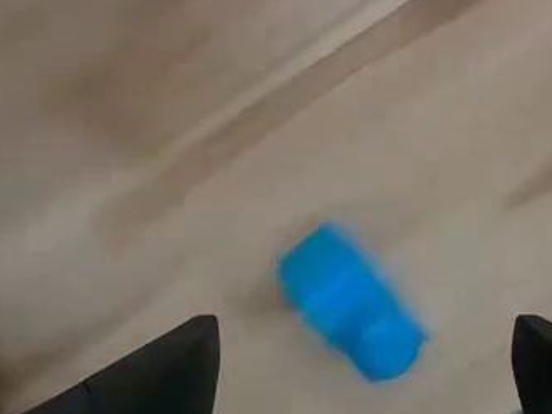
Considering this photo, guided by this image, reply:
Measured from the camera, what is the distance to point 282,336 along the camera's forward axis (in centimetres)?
25.3

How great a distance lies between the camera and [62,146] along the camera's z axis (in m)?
0.210

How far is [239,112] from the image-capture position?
220 mm

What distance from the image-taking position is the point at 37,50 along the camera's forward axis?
0.200m

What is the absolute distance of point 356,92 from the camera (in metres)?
0.228

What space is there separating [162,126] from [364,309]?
105mm

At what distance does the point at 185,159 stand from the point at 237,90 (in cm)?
3.4

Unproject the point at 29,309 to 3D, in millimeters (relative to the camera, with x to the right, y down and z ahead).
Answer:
(-99, 42, 224)

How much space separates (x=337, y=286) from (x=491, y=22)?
0.432 ft

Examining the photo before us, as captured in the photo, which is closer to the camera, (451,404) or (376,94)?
(376,94)

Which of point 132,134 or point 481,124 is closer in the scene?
point 132,134

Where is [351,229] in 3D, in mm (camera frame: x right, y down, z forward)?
(35, 10, 245)

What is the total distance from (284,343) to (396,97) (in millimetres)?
123

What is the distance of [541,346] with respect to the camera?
8.7 centimetres

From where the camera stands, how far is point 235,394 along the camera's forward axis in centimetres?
25.7

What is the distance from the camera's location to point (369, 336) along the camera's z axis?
200 mm

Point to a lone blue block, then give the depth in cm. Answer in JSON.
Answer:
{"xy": [352, 304], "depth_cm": 20.6}

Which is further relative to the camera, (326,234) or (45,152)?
(326,234)
